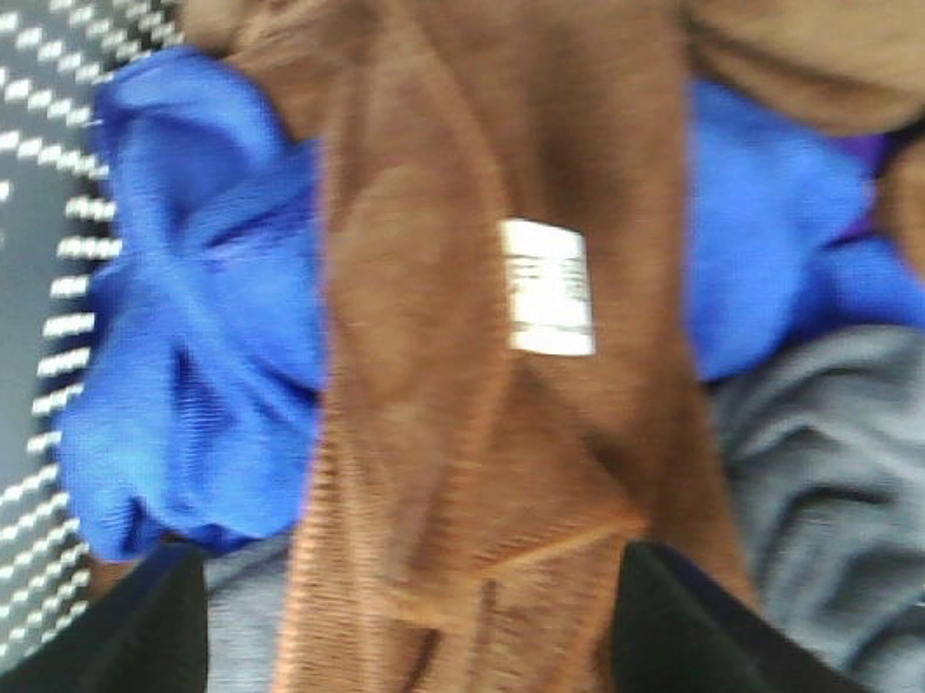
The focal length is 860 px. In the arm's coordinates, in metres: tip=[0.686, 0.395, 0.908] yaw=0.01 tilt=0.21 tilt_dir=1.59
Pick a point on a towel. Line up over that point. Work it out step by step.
Towel: pixel (445, 454)
Going straight down, the gripper lands at: (405, 538)
Gap right in the picture ≈ 0.007 m
Gap up in the picture ≈ 0.014 m
Picture right, in the arm's axes = (cos(yaw), sin(yaw)) = (cos(0.01), sin(0.01)) = (1.000, 0.010)
Picture up, in the arm's axes = (-sin(yaw), cos(yaw)) = (-0.010, 1.000)
Move = gap right × picture right + gap up × picture up = 0.007 × (1.000, 0.010) + 0.014 × (-0.010, 1.000) = (0.007, 0.014) m
Target = tip + move = (0.686, 0.395) + (0.007, 0.014) = (0.693, 0.409) m
Length of the move = √(0.007² + 0.014²) = 0.016 m
Lined up to begin with (within 0.02 m)? 0.016 < 0.02, so yes
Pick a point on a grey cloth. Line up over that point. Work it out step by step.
Grey cloth: pixel (849, 473)
Going straight down, the gripper lands at: (405, 538)
Gap right in the picture ≈ 0.116 m
Gap up in the picture ≈ -0.006 m (measured parallel to the ground, though from here the point appears above the landing spot)
Picture right, in the arm's axes = (cos(yaw), sin(yaw)) = (cos(0.01), sin(0.01)) = (1.000, 0.010)
Picture up, in the arm's axes = (-sin(yaw), cos(yaw)) = (-0.010, 1.000)
Move = gap right × picture right + gap up × picture up = 0.116 × (1.000, 0.010) + (-0.006) × (-0.010, 1.000) = (0.116, -0.005) m
Target = tip + move = (0.686, 0.395) + (0.116, -0.005) = (0.802, 0.390) m
Length of the move = √(0.116² + (-0.005)²) = 0.116 m
Lined up to begin with (within 0.02 m)? 0.116 ≥ 0.02, so no
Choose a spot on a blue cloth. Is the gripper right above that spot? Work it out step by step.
Blue cloth: pixel (194, 386)
Going straight down, the gripper lands at: (405, 538)
Gap right in the picture ≈ -0.053 m
Gap up in the picture ≈ 0.014 m
Picture right, in the arm's axes = (cos(yaw), sin(yaw)) = (cos(0.01), sin(0.01)) = (1.000, 0.010)
Picture up, in the arm's axes = (-sin(yaw), cos(yaw)) = (-0.010, 1.000)
Move = gap right × picture right + gap up × picture up = -0.053 × (1.000, 0.010) + 0.014 × (-0.010, 1.000) = (-0.053, 0.013) m
Target = tip + move = (0.686, 0.395) + (-0.053, 0.013) = (0.633, 0.408) m
Length of the move = √((-0.053)² + 0.013²) = 0.055 m
Lined up (within 0.02 m)? 0.055 ≥ 0.02, so no
